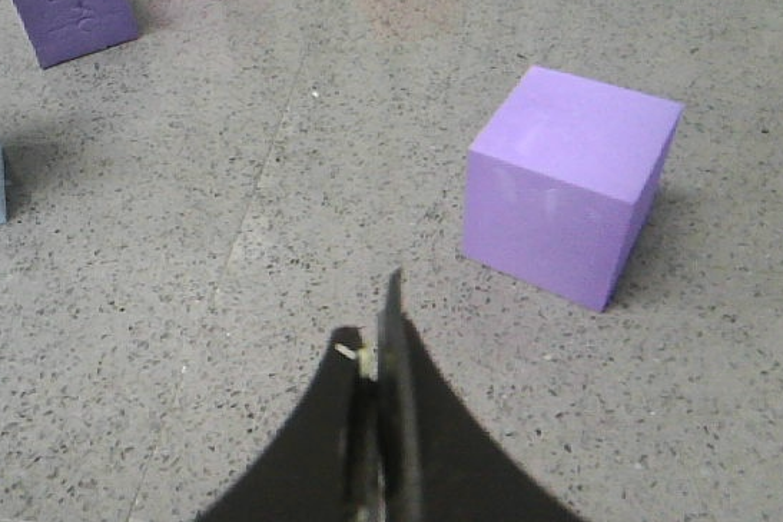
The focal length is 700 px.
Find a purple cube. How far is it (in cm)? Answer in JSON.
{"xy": [568, 158], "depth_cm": 24.5}
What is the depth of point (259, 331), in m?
0.27
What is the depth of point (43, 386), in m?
0.26
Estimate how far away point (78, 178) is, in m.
0.34
